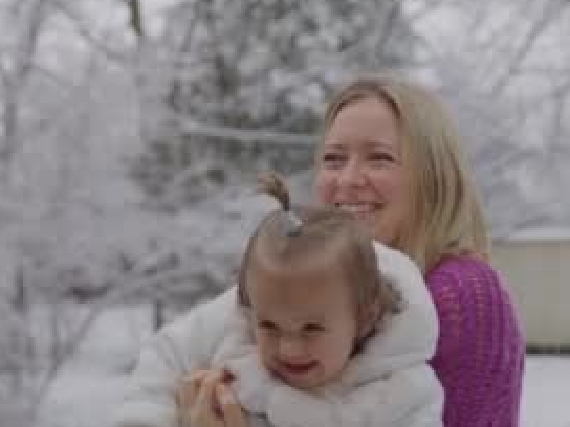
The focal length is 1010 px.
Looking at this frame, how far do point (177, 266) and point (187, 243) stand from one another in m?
0.38

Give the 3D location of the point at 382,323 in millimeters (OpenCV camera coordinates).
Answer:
(130, 147, 1333)

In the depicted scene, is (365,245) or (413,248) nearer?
(365,245)

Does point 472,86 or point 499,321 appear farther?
point 472,86

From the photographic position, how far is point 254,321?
54.8 inches

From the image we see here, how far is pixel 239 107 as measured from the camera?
1162cm

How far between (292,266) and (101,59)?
9.61m

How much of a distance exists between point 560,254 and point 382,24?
664cm

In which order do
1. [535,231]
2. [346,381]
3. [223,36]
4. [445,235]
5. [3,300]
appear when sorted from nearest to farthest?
[346,381] → [445,235] → [3,300] → [223,36] → [535,231]

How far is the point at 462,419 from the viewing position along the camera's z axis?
1.35 m

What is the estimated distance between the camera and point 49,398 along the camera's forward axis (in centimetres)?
1104

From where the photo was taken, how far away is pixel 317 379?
131 cm

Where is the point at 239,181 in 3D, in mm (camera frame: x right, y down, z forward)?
(-480, -345, 10828)

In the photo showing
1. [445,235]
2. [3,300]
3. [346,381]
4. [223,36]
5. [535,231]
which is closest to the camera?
[346,381]

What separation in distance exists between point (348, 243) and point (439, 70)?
971 centimetres

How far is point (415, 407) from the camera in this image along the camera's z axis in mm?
1274

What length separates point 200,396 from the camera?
1337mm

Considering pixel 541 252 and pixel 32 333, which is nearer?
pixel 32 333

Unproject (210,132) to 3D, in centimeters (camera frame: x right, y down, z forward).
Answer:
(-79, -86, 1081)

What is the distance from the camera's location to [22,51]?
34.7 ft

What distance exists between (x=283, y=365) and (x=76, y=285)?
9296mm

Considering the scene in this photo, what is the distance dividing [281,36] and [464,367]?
36.8ft

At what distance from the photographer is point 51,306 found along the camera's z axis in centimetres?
1020
